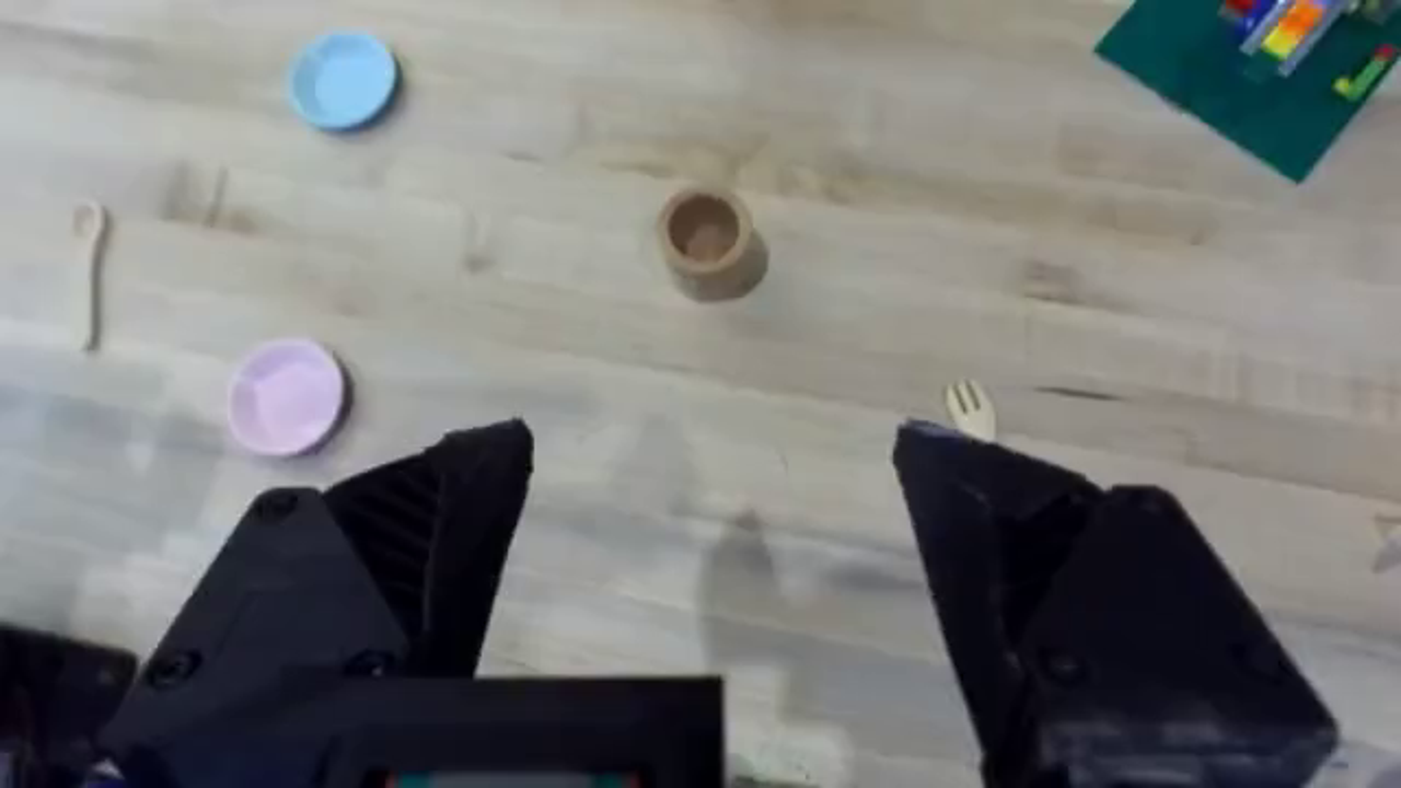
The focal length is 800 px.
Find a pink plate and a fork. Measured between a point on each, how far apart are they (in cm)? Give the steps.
Pink plate: at (290, 379), depth ≈ 53.9 cm
Fork: at (966, 395), depth ≈ 51.0 cm
Gap across the image ≈ 44.6 cm
Depth gap = 53.9 - 51.0 = 2.9 cm
Distance = √(gap across the image² + depth gap²) = √(44.6² + 2.9²) = 44.7 cm
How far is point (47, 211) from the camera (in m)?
0.58
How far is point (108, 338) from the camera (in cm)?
55.9
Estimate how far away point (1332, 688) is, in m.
0.46
